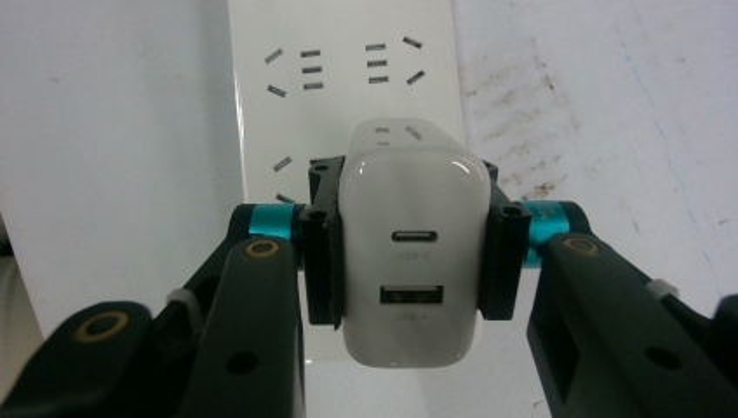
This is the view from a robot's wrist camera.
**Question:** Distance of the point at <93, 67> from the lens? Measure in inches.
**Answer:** I'd say 7.0 inches.

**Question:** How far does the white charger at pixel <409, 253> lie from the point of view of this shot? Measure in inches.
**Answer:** The depth is 3.4 inches.

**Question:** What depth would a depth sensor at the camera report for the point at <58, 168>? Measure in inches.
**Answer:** About 7.0 inches from the camera.

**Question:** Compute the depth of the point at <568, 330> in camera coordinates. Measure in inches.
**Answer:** 2.7 inches.

